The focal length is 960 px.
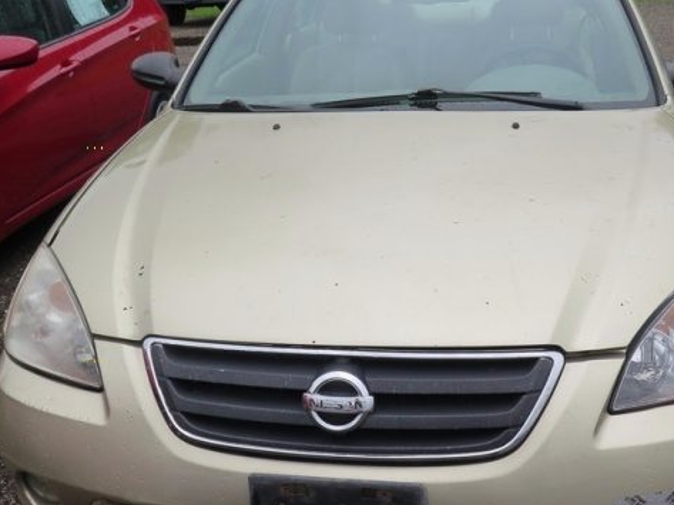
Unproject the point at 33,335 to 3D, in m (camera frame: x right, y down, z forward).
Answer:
(-0.73, 0.20, 2.32)

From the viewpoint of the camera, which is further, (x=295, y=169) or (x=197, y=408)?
(x=295, y=169)

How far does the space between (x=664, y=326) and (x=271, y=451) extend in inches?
35.2

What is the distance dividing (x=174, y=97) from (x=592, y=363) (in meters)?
1.99

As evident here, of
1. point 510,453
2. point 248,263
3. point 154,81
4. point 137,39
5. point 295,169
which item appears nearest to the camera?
point 510,453

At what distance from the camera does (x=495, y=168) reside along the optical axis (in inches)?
105

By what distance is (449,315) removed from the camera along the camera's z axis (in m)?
2.05

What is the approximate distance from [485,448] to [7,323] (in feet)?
4.11

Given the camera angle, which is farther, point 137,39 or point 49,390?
point 137,39

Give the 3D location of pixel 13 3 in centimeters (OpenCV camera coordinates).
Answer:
(-167, -129, 507)

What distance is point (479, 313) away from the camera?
6.72 feet

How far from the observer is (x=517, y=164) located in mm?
2676

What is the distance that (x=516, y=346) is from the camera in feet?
6.51

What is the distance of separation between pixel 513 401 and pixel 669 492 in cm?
37

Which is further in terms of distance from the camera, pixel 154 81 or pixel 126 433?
pixel 154 81

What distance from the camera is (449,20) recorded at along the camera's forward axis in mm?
3428

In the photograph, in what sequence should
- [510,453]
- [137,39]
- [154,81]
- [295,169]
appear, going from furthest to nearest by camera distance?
1. [137,39]
2. [154,81]
3. [295,169]
4. [510,453]

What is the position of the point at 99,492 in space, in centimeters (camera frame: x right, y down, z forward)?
(-52, 53, 210)

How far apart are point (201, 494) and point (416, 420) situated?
18.9 inches

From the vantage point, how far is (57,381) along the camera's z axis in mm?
2205

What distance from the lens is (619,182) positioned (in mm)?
2551

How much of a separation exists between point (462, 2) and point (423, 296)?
171 centimetres

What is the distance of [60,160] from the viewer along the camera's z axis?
5.17 m
